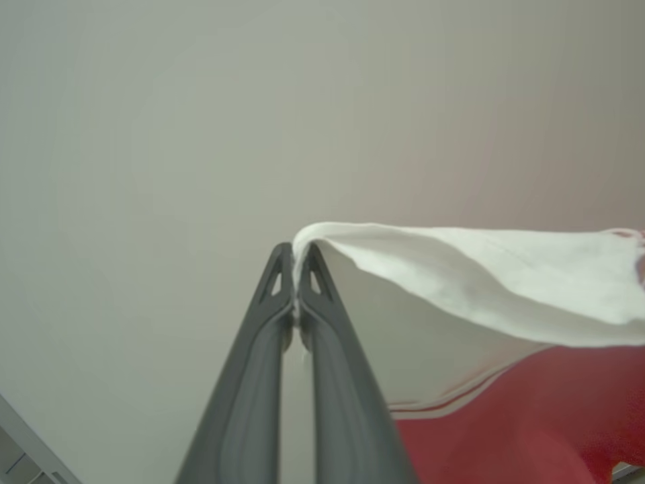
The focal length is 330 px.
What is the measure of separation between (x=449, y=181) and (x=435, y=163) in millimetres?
24

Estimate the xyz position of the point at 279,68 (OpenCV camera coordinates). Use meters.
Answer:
(-0.036, -0.147, 0.269)

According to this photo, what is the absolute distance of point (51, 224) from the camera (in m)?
0.27

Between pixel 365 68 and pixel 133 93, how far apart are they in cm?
19.9

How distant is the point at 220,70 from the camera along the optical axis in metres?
0.26

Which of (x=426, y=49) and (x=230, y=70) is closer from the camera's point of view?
(x=230, y=70)

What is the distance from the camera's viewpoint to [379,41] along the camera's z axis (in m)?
0.28

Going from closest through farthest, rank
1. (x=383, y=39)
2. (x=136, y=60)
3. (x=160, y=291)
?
(x=136, y=60), (x=383, y=39), (x=160, y=291)

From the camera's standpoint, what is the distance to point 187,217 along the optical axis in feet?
0.96

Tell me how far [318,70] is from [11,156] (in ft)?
0.93

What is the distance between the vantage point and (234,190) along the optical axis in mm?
294

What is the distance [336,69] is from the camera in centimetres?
27.8

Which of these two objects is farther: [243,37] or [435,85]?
[435,85]

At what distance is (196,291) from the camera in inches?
12.63

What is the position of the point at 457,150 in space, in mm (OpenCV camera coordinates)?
(126, -86, 320)

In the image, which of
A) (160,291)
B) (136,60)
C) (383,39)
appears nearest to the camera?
(136,60)

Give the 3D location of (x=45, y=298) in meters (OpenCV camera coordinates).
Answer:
(-0.276, 0.057, 0.293)

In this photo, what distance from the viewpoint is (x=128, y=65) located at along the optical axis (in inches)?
9.71

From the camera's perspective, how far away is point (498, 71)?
30.2cm

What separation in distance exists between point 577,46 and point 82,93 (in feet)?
1.45

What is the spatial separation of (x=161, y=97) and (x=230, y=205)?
0.11m

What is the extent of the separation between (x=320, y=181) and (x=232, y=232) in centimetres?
9.8

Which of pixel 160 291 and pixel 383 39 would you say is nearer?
pixel 383 39
